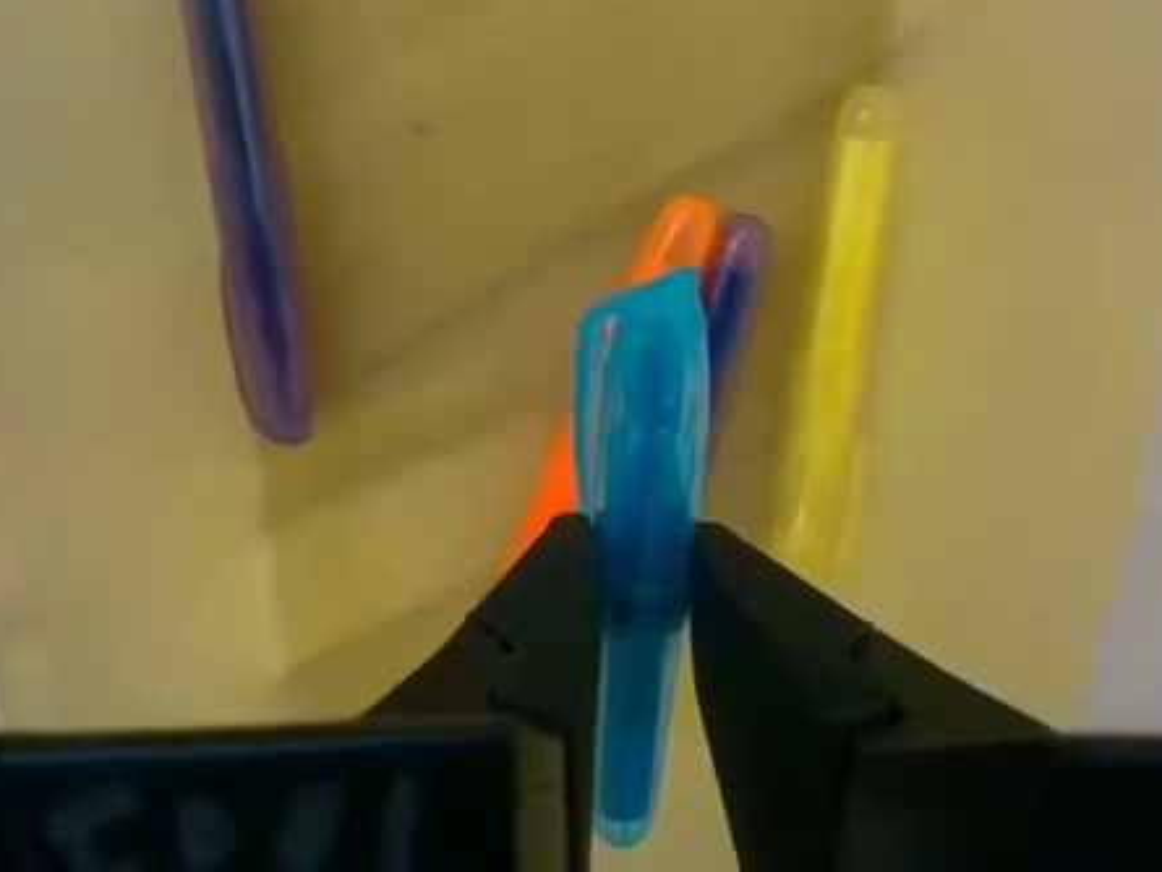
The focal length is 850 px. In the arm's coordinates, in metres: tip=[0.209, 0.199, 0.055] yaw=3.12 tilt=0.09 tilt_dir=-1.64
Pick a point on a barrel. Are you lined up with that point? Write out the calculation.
Barrel: at (638, 546)
Going straight down, the gripper lands at: (654, 557)
Error right in the image ≈ -0.003 m
Error up in the image ≈ 0.006 m
Image right, in the arm's axes = (cos(yaw), sin(yaw)) = (cos(3.12), sin(3.12)) = (-1.000, 0.022)
Image up, in the arm's axes = (-sin(yaw), cos(yaw)) = (-0.022, -1.000)
Move = error right × image right + error up × image up = -0.003 × (-1.000, 0.022) + 0.006 × (-0.022, -1.000) = (0.003, -0.006) m
Goal = tip + move = (0.209, 0.199) + (0.003, -0.006) = (0.212, 0.193) m
Distance to move = √(0.003² + (-0.006)²) = 0.007 m
Lined up (within 0.02 m)? 0.007 < 0.02, so yes
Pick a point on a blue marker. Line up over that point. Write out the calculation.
Blue marker: at (643, 429)
Going straight down, the gripper lands at: (654, 557)
Error right in the image ≈ -0.002 m
Error up in the image ≈ 0.019 m
Image right, in the arm's axes = (cos(yaw), sin(yaw)) = (cos(3.12), sin(3.12)) = (-1.000, 0.022)
Image up, in the arm's axes = (-sin(yaw), cos(yaw)) = (-0.022, -1.000)
Move = error right × image right + error up × image up = -0.002 × (-1.000, 0.022) + 0.019 × (-0.022, -1.000) = (0.002, -0.019) m
Goal = tip + move = (0.209, 0.199) + (0.002, -0.019) = (0.211, 0.180) m
Distance to move = √(0.002² + (-0.019)²) = 0.019 m
Lined up before the move (within 0.02 m)? 0.019 < 0.02, so yes
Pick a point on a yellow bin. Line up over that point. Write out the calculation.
Yellow bin: at (439, 220)
Going straight down, the gripper lands at: (654, 557)
Error right in the image ≈ -0.033 m
Error up in the image ≈ 0.041 m
Image right, in the arm's axes = (cos(yaw), sin(yaw)) = (cos(3.12), sin(3.12)) = (-1.000, 0.022)
Image up, in the arm's axes = (-sin(yaw), cos(yaw)) = (-0.022, -1.000)
Move = error right × image right + error up × image up = -0.033 × (-1.000, 0.022) + 0.041 × (-0.022, -1.000) = (0.032, -0.042) m
Goal = tip + move = (0.209, 0.199) + (0.032, -0.042) = (0.241, 0.157) m
Distance to move = √(0.032² + (-0.042)²) = 0.053 m
Lined up before the move (within 0.02 m)? 0.053 ≥ 0.02, so no
